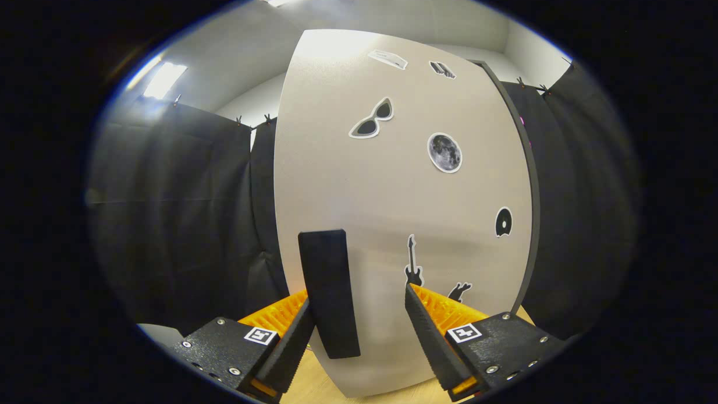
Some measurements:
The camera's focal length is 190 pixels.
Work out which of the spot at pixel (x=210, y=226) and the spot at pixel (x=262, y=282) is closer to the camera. the spot at pixel (x=210, y=226)
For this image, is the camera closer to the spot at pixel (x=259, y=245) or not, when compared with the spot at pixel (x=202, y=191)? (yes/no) no
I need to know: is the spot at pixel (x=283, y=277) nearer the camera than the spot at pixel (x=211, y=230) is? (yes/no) no
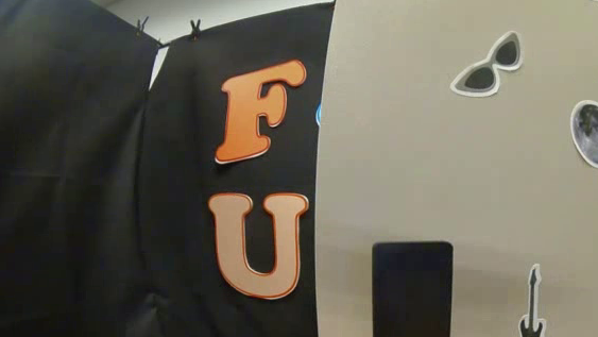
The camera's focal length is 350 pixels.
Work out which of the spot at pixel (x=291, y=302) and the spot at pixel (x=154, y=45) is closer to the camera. the spot at pixel (x=291, y=302)
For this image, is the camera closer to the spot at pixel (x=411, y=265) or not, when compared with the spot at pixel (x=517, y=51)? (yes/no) yes
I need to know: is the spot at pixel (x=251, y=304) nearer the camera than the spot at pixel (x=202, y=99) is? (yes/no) yes
